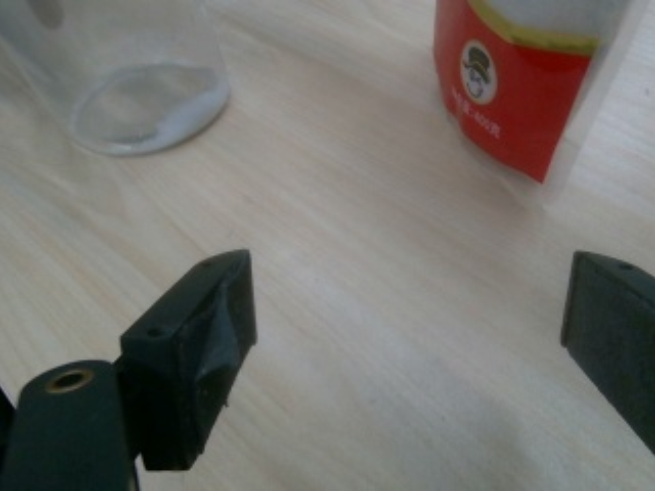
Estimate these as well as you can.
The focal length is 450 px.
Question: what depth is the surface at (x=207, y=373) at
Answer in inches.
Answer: 3 in

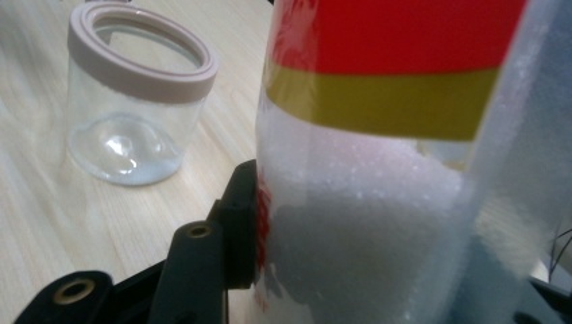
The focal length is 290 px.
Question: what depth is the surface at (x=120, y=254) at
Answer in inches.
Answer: 7 in

